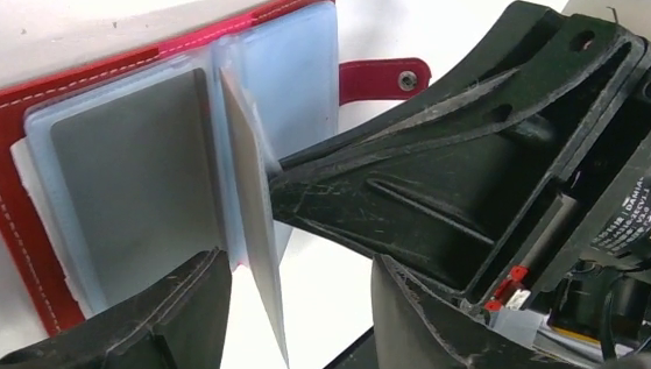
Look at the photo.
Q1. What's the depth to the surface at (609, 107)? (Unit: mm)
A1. 159

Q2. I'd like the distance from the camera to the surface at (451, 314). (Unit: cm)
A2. 9.4

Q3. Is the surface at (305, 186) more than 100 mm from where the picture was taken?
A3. yes

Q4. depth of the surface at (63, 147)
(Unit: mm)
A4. 154

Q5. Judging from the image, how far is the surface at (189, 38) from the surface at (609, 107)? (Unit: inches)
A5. 5.6

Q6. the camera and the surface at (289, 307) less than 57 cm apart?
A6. yes

